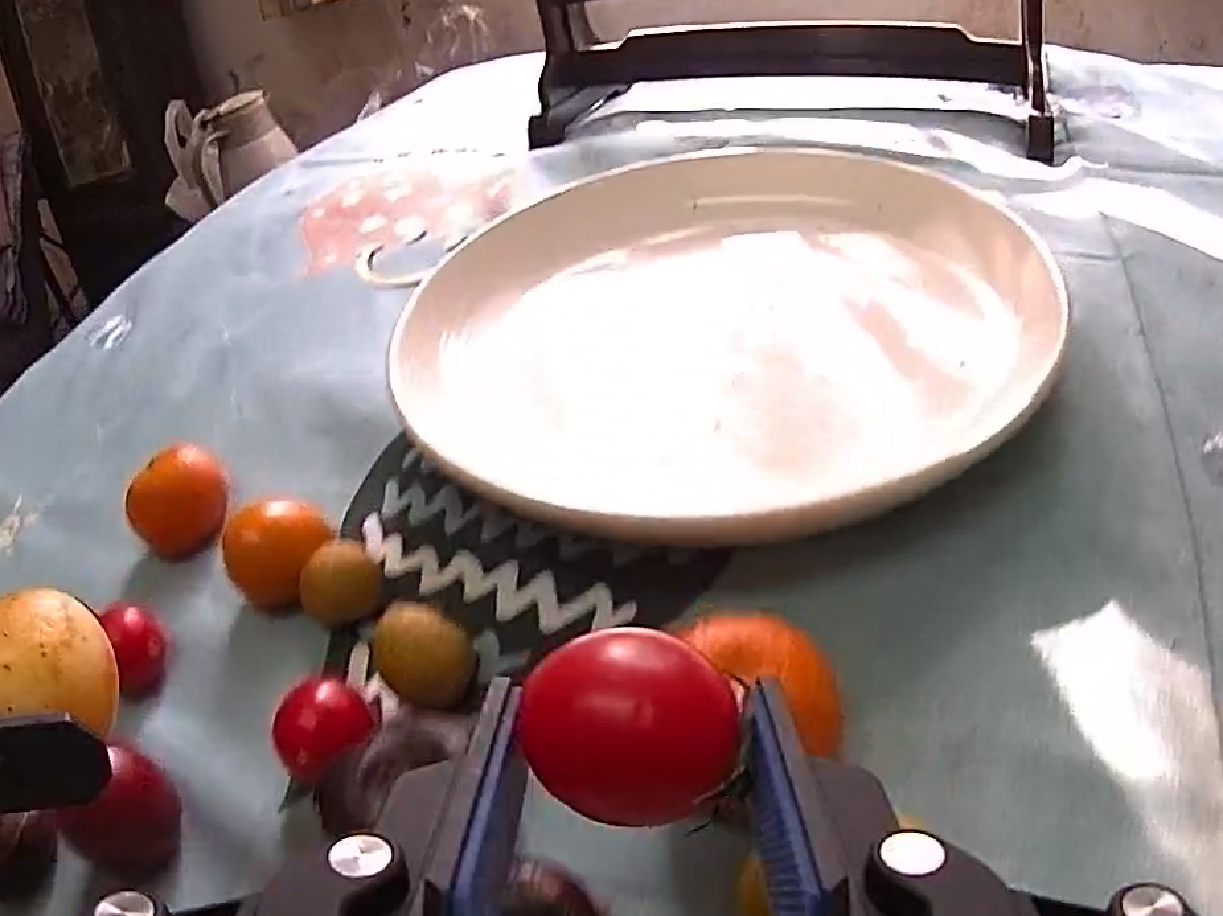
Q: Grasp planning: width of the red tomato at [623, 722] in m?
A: 0.030 metres
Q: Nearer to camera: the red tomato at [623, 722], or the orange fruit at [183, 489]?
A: the red tomato
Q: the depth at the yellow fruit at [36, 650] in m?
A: 0.115 metres
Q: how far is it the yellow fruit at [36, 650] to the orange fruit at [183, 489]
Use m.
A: 0.176 metres
